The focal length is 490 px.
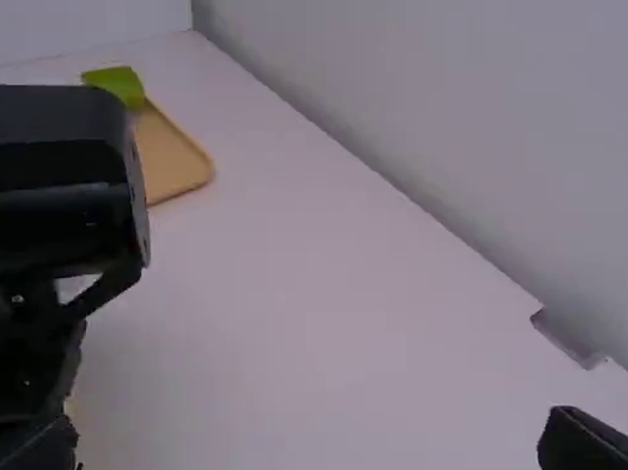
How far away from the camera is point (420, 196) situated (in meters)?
0.588

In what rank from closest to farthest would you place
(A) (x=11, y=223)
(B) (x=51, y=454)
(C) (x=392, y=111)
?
(B) (x=51, y=454), (A) (x=11, y=223), (C) (x=392, y=111)

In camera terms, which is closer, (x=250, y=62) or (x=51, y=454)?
(x=51, y=454)

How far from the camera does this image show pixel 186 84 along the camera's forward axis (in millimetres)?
715

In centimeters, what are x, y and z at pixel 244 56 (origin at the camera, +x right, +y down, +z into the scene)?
(-11.3, -28.7, 79.8)

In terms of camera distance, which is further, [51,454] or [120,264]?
[120,264]

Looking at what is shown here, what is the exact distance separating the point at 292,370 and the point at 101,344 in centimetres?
15.6

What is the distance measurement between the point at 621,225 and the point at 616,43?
0.472ft

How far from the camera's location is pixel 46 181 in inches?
6.27

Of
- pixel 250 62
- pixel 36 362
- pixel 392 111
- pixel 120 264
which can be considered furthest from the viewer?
pixel 250 62

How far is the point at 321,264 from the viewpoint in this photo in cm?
47.8

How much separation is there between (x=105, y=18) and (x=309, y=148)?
0.411 meters

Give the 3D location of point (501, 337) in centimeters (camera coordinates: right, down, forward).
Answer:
(16.8, 9.2, 43.6)

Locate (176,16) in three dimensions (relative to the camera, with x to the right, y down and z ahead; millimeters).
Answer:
(-230, -365, 828)

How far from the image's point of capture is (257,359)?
1.292ft

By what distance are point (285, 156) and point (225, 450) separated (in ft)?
1.202

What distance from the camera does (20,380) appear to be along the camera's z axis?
0.713ft

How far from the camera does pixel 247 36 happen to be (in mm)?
770

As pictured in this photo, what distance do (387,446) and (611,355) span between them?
0.815 feet

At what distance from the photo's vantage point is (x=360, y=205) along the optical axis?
552mm

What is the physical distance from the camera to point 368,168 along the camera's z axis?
60.5cm

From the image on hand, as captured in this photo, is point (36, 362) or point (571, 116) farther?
point (571, 116)

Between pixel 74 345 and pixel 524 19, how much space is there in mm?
418
